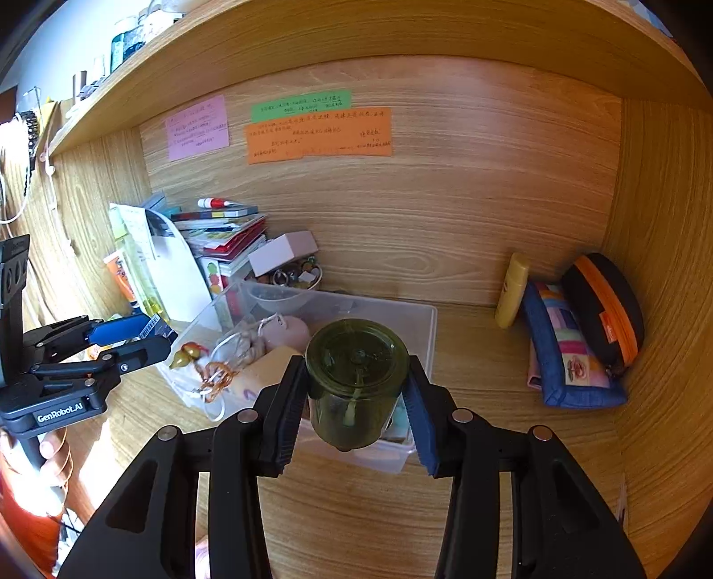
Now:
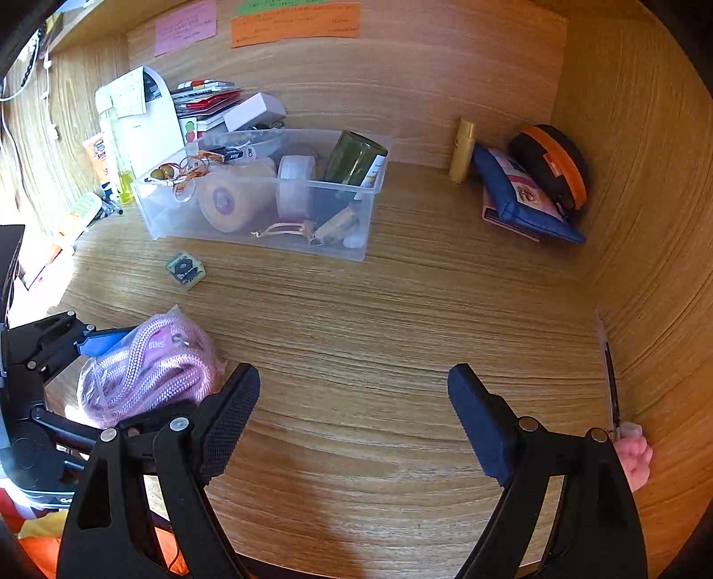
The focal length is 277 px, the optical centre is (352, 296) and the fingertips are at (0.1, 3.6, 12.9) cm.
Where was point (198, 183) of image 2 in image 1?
[225, 392]
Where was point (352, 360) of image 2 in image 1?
[382, 572]
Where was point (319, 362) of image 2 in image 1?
[354, 572]
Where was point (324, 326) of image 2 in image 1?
[360, 543]
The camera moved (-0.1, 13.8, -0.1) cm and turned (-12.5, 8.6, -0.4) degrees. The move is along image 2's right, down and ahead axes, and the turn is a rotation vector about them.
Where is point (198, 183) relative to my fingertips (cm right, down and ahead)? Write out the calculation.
In image 1: (225, 392)
Lens distortion: too large to triangulate
Depth by eye ~ 19.7 cm
Right of the camera ~ -13.3 cm
Down from the camera ~ -9.8 cm
From the fingertips = (right, down, depth) - fingertips = (-13.3, -9.8, 19.7) - (0.1, 3.6, 12.9) = (-13.4, -13.4, 6.8) cm
Between the fingers? no
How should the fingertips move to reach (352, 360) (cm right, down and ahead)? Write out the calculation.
In image 1: (382, 572)
Lens distortion: too large to triangulate
Depth by eye ~ 17.7 cm
Right of the camera = (x - centre x) * depth / focal length = (352 - 352) * 17.7 / 277 = 0.0 cm
Down from the camera = (y - centre y) * depth / focal length = (360 - 296) * 17.7 / 277 = 4.1 cm
From the fingertips = (right, down, depth) - fingertips = (0.0, 4.1, 17.7) - (0.1, 3.6, 12.9) = (-0.1, 0.5, 4.8) cm
Between the fingers? no
